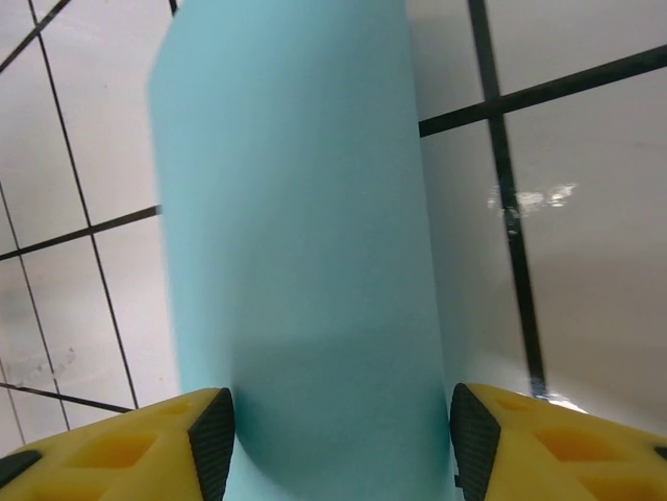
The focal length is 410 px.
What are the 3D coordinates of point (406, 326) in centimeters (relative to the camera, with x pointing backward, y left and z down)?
(-9.7, -1.7, 1.7)

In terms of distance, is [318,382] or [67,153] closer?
[318,382]

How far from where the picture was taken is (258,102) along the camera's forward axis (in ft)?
0.334

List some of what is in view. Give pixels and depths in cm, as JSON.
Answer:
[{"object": "turquoise sheet", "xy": [292, 210], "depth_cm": 9.7}]

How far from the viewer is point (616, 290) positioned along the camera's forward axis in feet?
0.292

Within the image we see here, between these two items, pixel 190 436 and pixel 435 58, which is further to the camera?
pixel 435 58

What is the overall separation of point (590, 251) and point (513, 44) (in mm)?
49

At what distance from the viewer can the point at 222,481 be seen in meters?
0.088

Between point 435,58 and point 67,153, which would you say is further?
point 67,153

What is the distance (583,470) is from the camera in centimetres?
5.8

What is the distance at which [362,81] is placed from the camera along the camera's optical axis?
0.313 ft

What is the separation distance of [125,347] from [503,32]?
0.701ft

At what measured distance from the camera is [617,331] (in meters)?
0.090

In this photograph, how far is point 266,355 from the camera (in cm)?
10.1

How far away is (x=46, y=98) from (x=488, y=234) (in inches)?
8.89

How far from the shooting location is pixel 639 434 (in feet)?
0.216

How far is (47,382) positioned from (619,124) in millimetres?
345

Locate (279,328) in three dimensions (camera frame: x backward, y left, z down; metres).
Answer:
(-0.099, 0.013, 0.018)
